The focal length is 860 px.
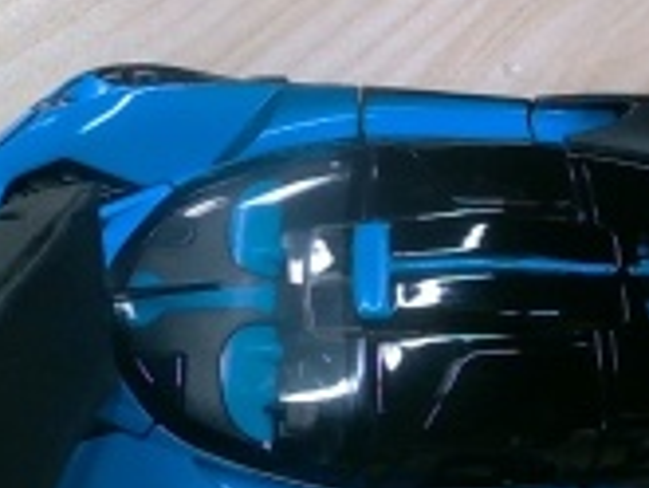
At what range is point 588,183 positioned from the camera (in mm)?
104

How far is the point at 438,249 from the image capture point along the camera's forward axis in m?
0.10

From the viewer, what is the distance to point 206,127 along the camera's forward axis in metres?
0.12

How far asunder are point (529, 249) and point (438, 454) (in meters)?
0.03

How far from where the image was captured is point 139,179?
0.373ft

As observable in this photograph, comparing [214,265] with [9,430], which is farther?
[214,265]

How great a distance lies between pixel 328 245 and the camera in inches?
4.01

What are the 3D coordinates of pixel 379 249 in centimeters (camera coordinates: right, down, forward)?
(0.6, 0.1, 9.8)

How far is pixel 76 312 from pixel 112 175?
0.115 feet

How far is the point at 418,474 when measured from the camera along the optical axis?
0.318ft

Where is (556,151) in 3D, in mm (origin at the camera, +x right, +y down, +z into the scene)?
(30, -12, 108)

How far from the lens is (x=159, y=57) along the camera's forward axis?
148 millimetres

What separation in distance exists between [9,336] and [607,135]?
0.261 feet

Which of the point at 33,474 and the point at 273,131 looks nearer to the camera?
the point at 33,474

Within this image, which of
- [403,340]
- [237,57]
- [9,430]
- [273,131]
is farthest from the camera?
[237,57]

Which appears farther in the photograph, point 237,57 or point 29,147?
point 237,57

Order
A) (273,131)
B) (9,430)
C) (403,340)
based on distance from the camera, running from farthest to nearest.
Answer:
(273,131) → (403,340) → (9,430)

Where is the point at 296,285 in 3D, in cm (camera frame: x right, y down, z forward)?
(-0.3, 0.5, 10.3)

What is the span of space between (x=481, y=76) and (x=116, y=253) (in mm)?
75

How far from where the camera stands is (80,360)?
0.08m

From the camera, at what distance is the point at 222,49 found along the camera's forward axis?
0.491 feet

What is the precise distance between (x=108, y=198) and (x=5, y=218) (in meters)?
0.03
